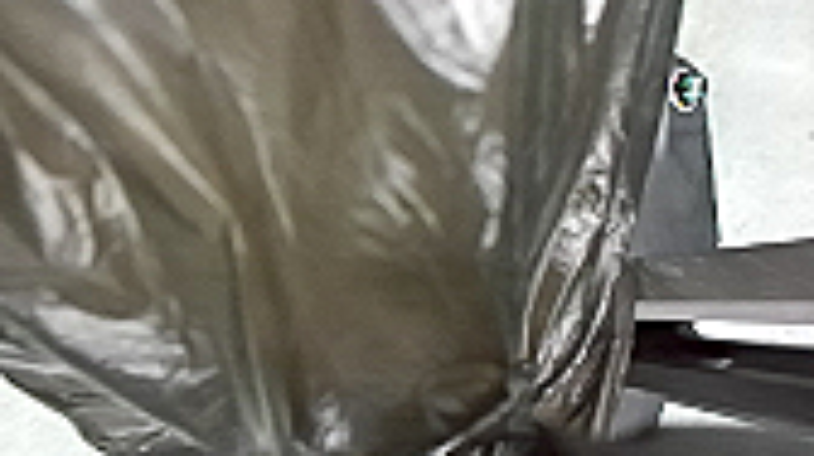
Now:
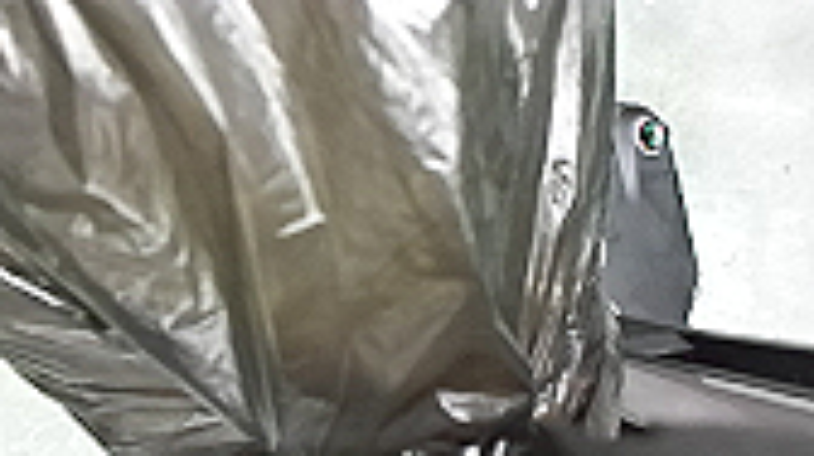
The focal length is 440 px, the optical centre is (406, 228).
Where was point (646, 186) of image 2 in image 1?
[676, 146]
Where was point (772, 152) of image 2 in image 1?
[799, 118]
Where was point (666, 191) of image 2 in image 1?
[695, 152]
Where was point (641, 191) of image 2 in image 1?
[671, 151]
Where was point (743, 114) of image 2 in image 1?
[775, 74]
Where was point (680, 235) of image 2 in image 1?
[705, 199]
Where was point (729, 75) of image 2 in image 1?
[766, 30]
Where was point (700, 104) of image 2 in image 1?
[731, 61]
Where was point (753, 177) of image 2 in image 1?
[775, 142]
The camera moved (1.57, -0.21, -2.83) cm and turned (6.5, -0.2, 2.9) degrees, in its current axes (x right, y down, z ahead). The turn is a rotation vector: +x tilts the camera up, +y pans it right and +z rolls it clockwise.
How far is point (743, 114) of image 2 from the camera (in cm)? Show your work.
Same point in image 1: (775, 74)
Lens distortion: small
Without the rotation = (775, 74) rotated by (-6.5, 0.2, -2.9) degrees = (758, 110)
Disparity in x = 758 − 743 = 15 px
Pixels from centre = 758 − 406 = 352 px
Depth = (focal length × move right − pixels from centre × move ahead) / disparity = (440 × 1.57 − 352 × (-2.83)) / 15 = (690.8 − (-996.16)) / 15 = 1686.96 / 15 = 112.5 cm
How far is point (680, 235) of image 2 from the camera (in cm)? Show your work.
Same point in image 1: (705, 199)
Lens distortion: small
Without the rotation = (705, 199) rotated by (-6.5, 0.2, -2.9) degrees = (706, 234)
Disparity in x = 706 − 680 = 26 px
Pixels from centre = 706 − 406 = 300 px
Depth = (focal length × move right − pixels from centre × move ahead) / disparity = (440 × 1.57 − 300 × (-2.83)) / 26 = (690.8 − (-849)) / 26 = 1539.8 / 26 = 59.2 cm
